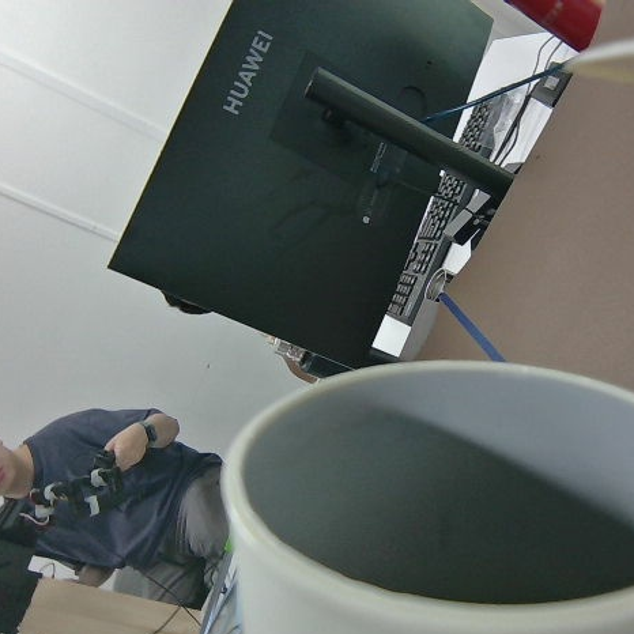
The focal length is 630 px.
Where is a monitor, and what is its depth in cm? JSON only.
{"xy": [310, 177], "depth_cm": 75.3}
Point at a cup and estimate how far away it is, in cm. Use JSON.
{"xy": [489, 519], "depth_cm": 14.4}
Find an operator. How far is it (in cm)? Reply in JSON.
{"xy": [134, 510], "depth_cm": 181.4}
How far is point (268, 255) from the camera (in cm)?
73.6
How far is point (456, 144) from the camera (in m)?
0.74
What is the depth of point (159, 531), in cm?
180.6
